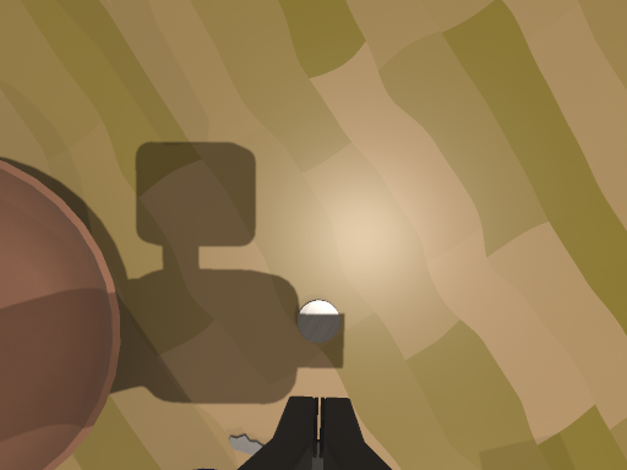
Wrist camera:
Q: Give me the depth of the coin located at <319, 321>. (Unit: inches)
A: approximately 7.9 inches
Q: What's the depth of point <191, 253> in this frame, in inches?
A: approximately 7.9 inches
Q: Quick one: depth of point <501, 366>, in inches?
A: approximately 8.2 inches
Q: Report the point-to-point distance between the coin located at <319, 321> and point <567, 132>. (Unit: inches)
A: approximately 5.9 inches
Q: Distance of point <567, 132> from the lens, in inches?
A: approximately 8.1 inches
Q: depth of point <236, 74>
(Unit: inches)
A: approximately 7.8 inches
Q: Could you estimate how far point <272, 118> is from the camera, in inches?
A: approximately 7.8 inches
